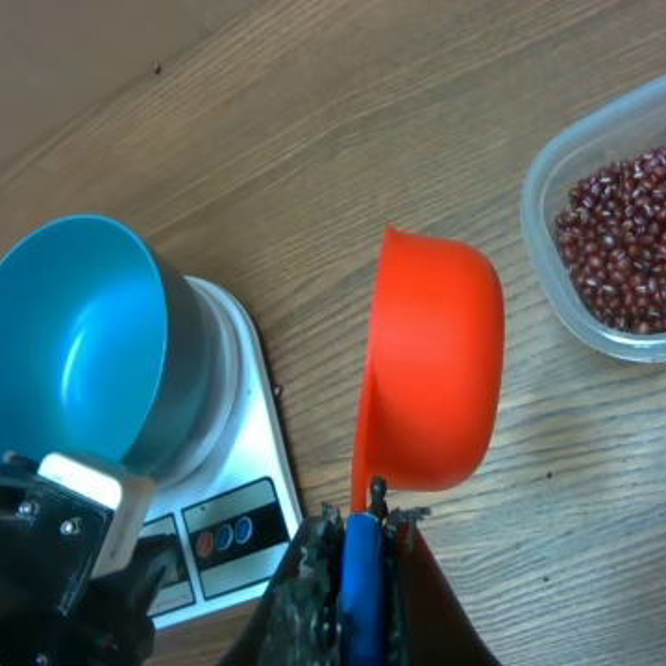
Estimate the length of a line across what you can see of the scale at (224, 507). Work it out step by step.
Real span: about 17.3 cm
Edges: (206, 613), (255, 331)
Span in pixels = sqrt((255 - 206)^2 + (613 - 331)^2) = 286 px
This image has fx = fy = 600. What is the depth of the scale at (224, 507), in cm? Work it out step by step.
Depth = focal length * real span / span in pixels = 600 * 17.3 / 286 = 36.3 cm
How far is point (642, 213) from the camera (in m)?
0.284
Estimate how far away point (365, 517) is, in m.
0.079
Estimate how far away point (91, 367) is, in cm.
40.4
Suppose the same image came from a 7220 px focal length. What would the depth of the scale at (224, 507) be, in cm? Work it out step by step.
Depth = focal length * real span / span in pixels = 7220 * 17.3 / 286 = 436.7 cm
